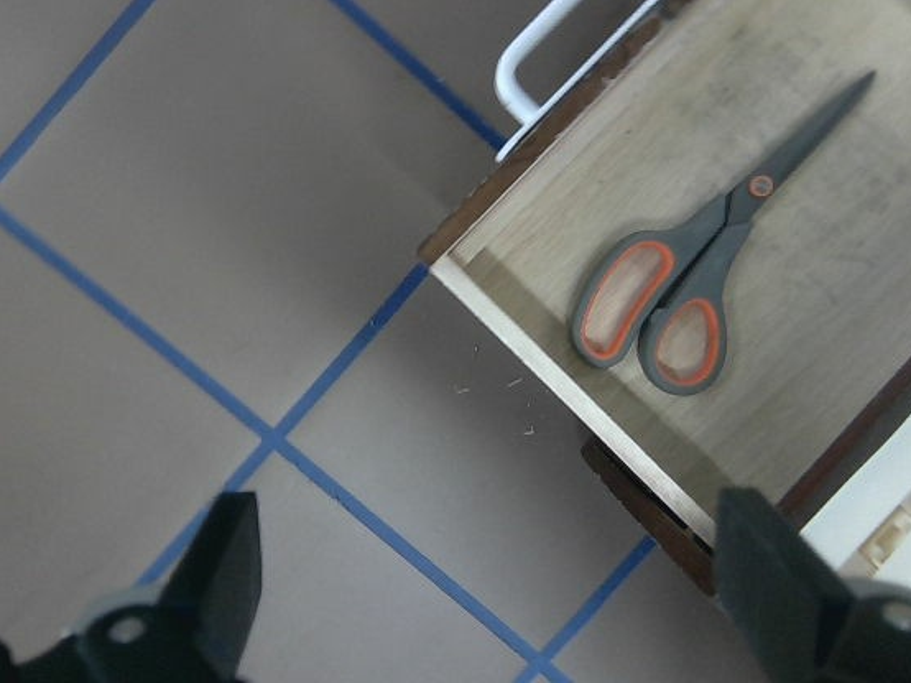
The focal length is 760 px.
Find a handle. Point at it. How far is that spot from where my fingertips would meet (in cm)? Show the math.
Where the fingertips would meet: pixel (482, 563), depth ≈ 16.0 cm
Handle: pixel (647, 262), depth ≈ 36.1 cm
Forward = object depth - fingertip depth = 36.1 - 16.0 = 20.1 cm
Right of the fingertips ≈ 9.3 cm
Down from the fingertips ≈ -7.0 cm
Distance = √(forward² + right² + down²) = √(20.1² + 9.3² + (-7.0)²) = 23.2 cm
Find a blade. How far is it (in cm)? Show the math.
Position in the image: (786, 157)
Edges: (729, 215), (873, 71)
Apparent size = √((873 - 729)² + (215 - 71)²) = 204 px
True size ≈ 9.9 cm
Distance from the camera = focal length × true size / apparent size = 760 × 9.9 / 204 = 36.9 cm
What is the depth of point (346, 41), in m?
0.480
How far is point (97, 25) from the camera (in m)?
0.472
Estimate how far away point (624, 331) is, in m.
0.360
